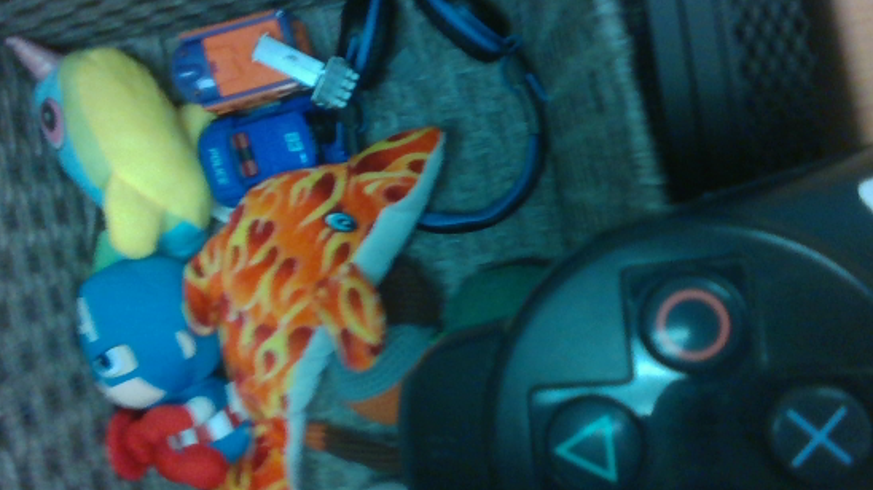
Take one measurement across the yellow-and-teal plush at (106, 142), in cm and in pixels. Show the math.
Real size ≈ 7.6 cm
Opposite edges: (64, 169), (169, 103)
Apparent size = √((169 − 64)² + (169 − 103)²) = 124 px
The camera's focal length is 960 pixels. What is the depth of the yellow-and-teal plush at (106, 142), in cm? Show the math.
Depth = focal length × real size ÷ apparent size = 960 × 7.6 ÷ 124 = 58.8 cm
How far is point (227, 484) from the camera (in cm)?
65.2
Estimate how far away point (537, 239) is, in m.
0.622
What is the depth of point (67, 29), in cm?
60.4
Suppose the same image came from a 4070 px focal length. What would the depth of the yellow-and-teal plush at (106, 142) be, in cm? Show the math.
Depth = focal length × real size ÷ apparent size = 4070 × 7.6 ÷ 124 = 249.5 cm
